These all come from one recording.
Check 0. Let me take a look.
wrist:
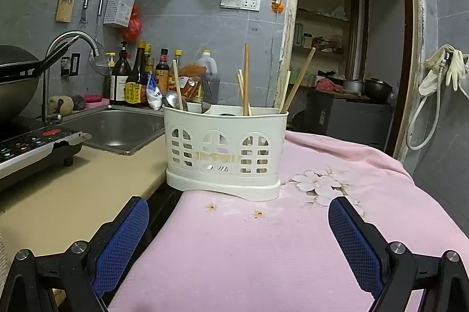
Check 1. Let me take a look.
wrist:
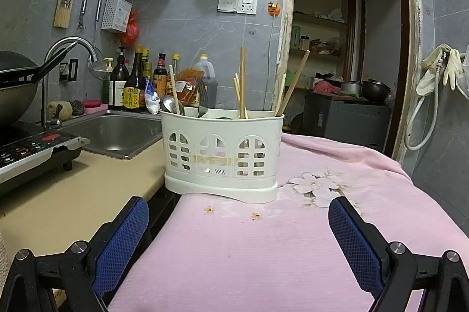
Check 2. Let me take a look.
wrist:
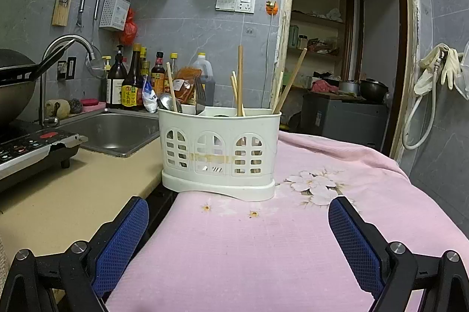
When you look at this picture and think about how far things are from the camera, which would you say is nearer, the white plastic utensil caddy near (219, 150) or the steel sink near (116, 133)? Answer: the white plastic utensil caddy
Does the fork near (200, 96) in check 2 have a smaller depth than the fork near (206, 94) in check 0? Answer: yep
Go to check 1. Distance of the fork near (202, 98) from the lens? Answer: 0.916 metres
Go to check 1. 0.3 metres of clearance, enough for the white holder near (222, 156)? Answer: yep
